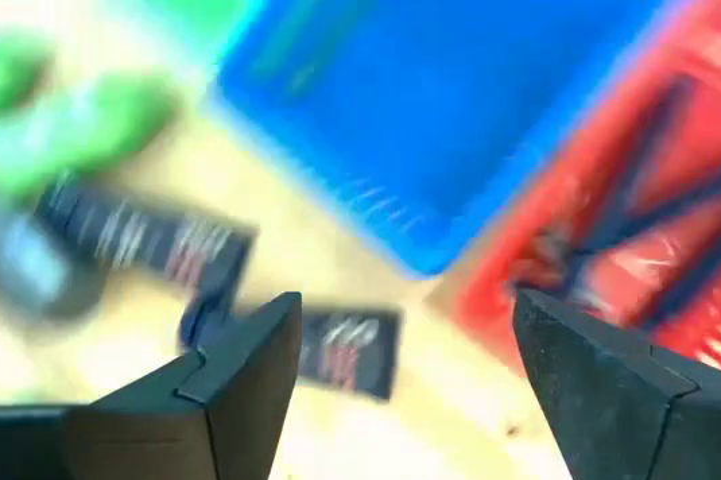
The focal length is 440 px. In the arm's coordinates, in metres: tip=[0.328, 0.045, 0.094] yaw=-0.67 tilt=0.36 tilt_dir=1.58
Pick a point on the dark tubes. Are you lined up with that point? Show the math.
Dark tubes: at (345, 347)
Spot straight below the gripper: (438, 284)
Gap right in the image ~ -0.049 m
Gap up in the image ~ -0.041 m
Image right, in the arm's axes = (cos(yaw), sin(yaw)) = (cos(-0.67), sin(-0.67)) = (0.784, -0.621)
Image up, in the arm's axes = (-sin(yaw), cos(yaw)) = (0.621, 0.784)
Move = gap right * image right + gap up * image up = -0.049 * (0.784, -0.621) + (-0.041) * (0.621, 0.784) = (-0.064, -0.002) m
Goal = tip + move = (0.328, 0.045) + (-0.064, -0.002) = (0.264, 0.043) m
Distance to move = sqrt((-0.064)**2 + (-0.002)**2) = 0.064 m
Lined up (within 0.02 m)? 0.064 >= 0.02, so no
